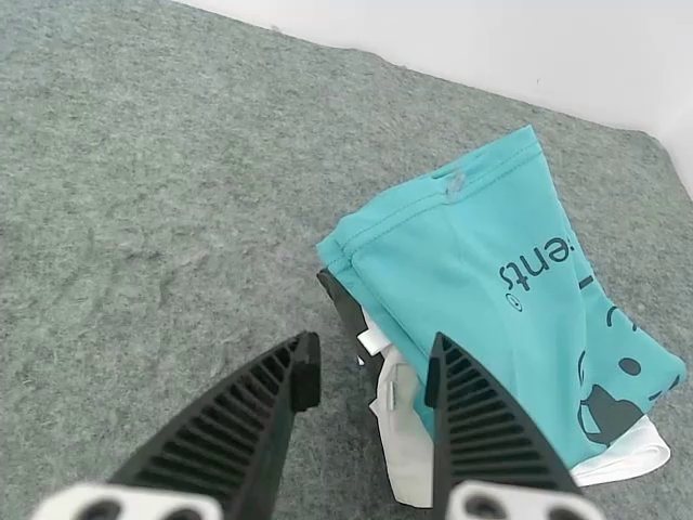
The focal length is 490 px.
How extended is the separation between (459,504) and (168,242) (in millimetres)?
293

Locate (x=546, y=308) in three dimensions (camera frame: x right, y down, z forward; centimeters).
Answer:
(9.5, 2.4, 24.6)

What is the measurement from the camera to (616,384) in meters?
0.24

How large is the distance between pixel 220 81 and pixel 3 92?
16.2 cm

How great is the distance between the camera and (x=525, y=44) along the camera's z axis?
0.53 meters

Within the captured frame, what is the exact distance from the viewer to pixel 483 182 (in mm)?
258

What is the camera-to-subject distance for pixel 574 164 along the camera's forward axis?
0.52 metres

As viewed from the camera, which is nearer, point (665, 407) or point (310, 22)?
point (665, 407)

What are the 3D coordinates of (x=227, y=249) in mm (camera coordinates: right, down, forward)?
(-88, -7, 334)

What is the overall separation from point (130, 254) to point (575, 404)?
0.27m

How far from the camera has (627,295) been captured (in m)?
0.42

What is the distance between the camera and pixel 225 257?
0.33 m

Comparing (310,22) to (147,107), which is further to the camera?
(310,22)

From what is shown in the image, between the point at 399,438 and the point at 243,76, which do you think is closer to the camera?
the point at 399,438

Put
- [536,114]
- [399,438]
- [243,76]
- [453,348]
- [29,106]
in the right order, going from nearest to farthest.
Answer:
[453,348], [399,438], [29,106], [243,76], [536,114]

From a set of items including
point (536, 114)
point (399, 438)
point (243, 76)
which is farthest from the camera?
point (536, 114)

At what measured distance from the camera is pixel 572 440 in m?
0.22

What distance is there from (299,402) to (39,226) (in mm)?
265

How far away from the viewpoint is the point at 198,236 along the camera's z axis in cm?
33.3

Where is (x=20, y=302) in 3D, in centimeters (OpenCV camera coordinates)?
(-18.8, 2.4, 27.4)

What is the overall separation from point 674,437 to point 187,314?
1.142 feet

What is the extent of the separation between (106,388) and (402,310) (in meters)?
0.17

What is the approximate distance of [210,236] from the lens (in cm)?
33.6
